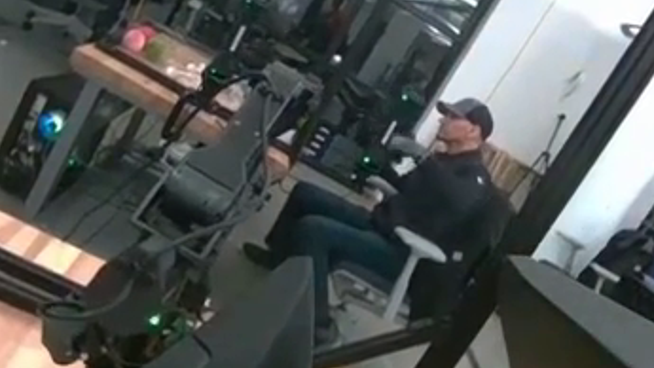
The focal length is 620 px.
Tell me which of point (8,90) and point (457,184) sits nearer to the lens. Answer in a sentence.
Point (457,184) is nearer the lens.

Can you see whether point (78,122) or point (245,264) is farther from the camera? Answer in a sentence.
Point (245,264) lies farther out.

How far back from the lens is point (275,112)? In metres, please. Answer in a sentence.
It's 0.74 meters away.

Does the gap between the lens and point (402,209) exceed 2 meters?
yes

If I'm looking through this camera, how far away is point (389,179)? In metres, please. Answer in a sentence.
Point (389,179) sits about 2.70 meters away.

Distance from point (8,90) to point (389,179)? In metres, please. Tell me briefly.
roughly 2.35 meters

How much distance lies between point (457,184) and point (245,264), point to point? In metres, please. Tell me briefly.
Roughly 1.20 meters in a straight line.

If you measured straight from point (78,122) to point (402,209) with a ruler, what would you get? In metres, please. Tell me briefly.
About 1.27 meters, straight-line.

